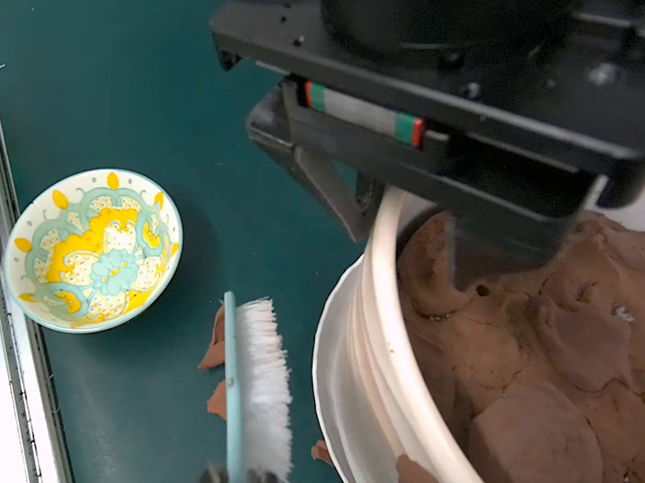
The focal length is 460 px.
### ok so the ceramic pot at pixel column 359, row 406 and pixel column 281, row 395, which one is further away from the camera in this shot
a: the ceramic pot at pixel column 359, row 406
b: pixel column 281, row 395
a: the ceramic pot at pixel column 359, row 406

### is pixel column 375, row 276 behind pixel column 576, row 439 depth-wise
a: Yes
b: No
b: No

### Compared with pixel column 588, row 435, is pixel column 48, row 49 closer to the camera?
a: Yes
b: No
b: No

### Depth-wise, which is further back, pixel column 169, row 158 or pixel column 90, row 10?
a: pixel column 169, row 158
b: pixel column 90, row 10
b: pixel column 90, row 10

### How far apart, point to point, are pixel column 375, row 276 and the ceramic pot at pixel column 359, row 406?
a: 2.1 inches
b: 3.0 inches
a: 2.1 inches

